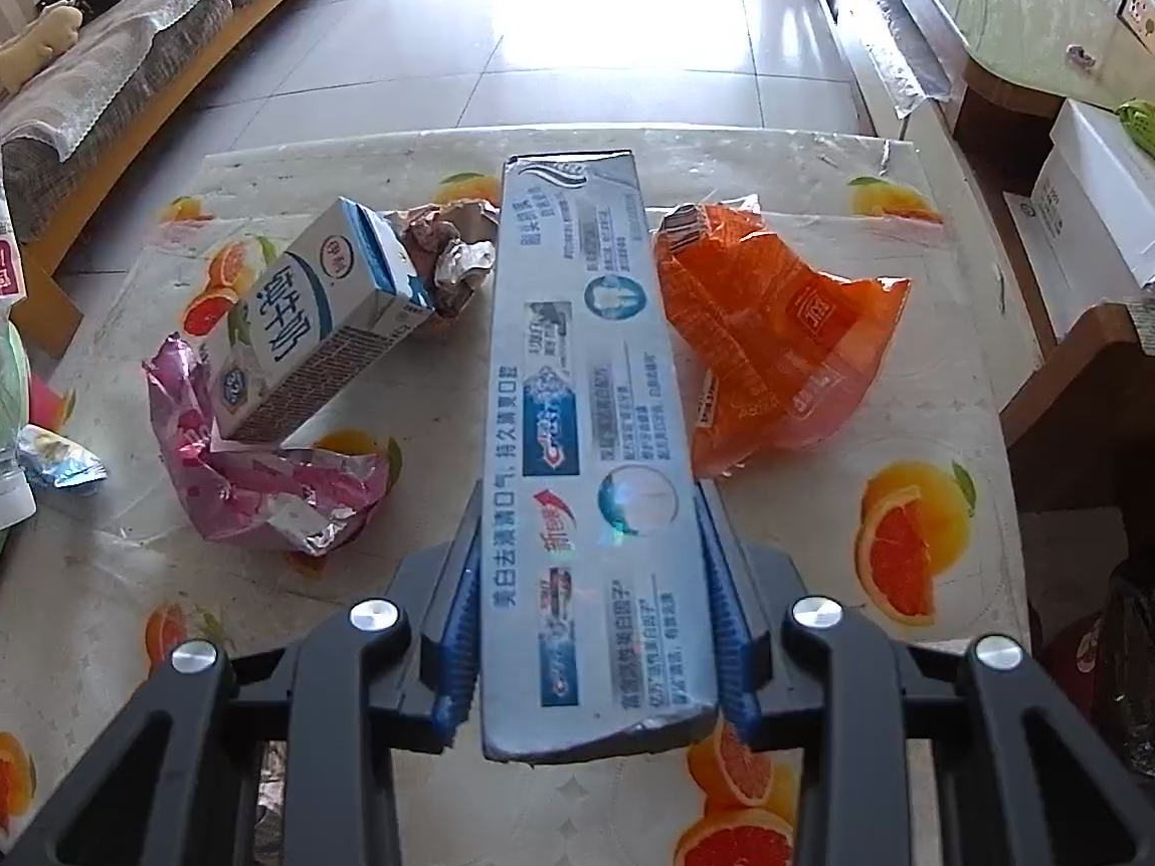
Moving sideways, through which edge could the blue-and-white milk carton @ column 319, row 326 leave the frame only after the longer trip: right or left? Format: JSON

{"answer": "right"}

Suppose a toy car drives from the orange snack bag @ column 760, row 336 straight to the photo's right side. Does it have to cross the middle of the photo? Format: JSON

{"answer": "no"}

